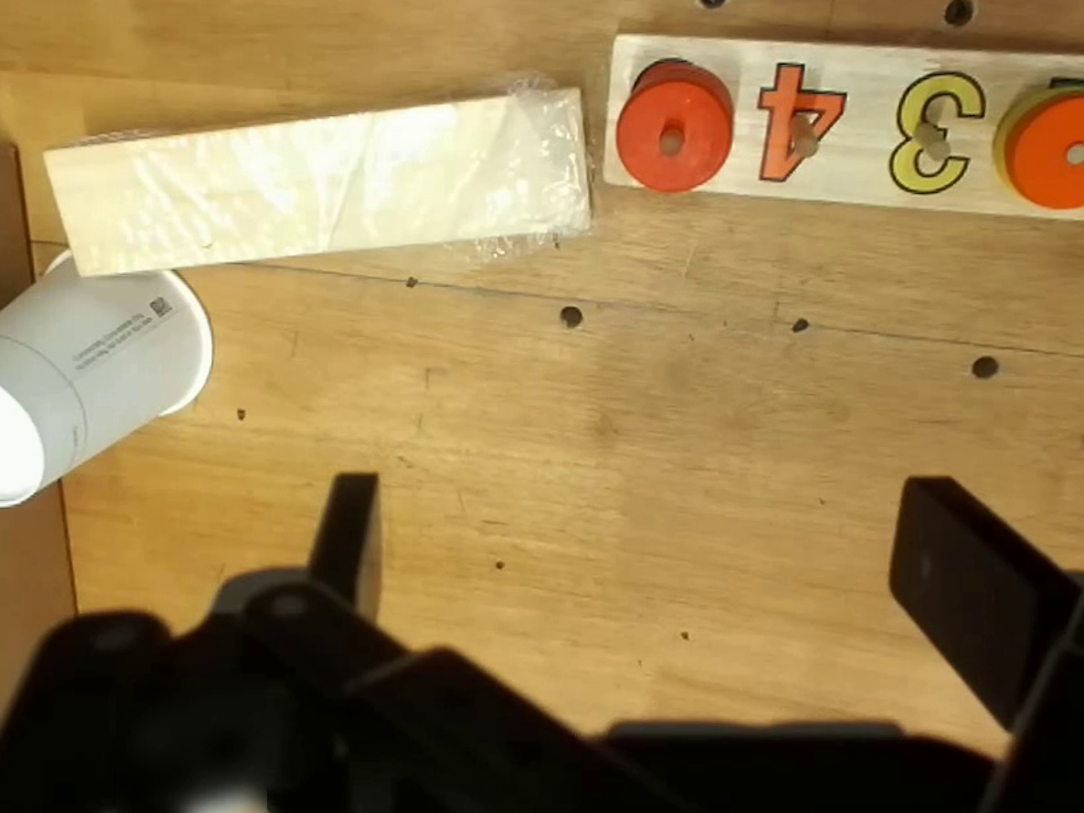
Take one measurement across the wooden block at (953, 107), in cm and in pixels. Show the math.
Real size ≈ 5.3 cm
Endpoints: (949, 210), (956, 51)
Size in the image = √((956 - 949)² + (210 - 51)²) = 159 px
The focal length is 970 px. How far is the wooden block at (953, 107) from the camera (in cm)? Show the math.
Distance from the camera = focal length × real size / size in the image = 970 × 5.3 / 159 = 32.3 cm
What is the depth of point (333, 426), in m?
0.454
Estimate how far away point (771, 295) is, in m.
0.380
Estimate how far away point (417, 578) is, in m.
0.480
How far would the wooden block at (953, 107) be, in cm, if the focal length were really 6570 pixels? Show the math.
Distance from the camera = focal length × real size / size in the image = 6570 × 5.3 / 159 = 219.0 cm
